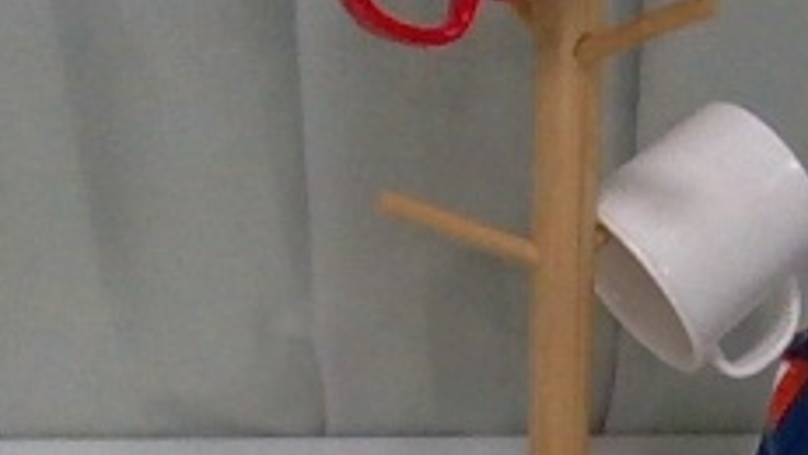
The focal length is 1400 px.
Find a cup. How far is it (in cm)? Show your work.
Position in the image: (715, 215)
Opposite edges: (628, 331), (796, 163)
Apparent size = sqrt((796 - 628)**2 + (331 - 163)**2) = 238 px
Real size ~ 8.1 cm
Distance = focal length * real size / apparent size = 1400 * 8.1 / 238 = 47.6 cm
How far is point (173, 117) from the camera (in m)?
0.511
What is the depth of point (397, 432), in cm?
61.3
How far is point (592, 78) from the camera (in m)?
0.413
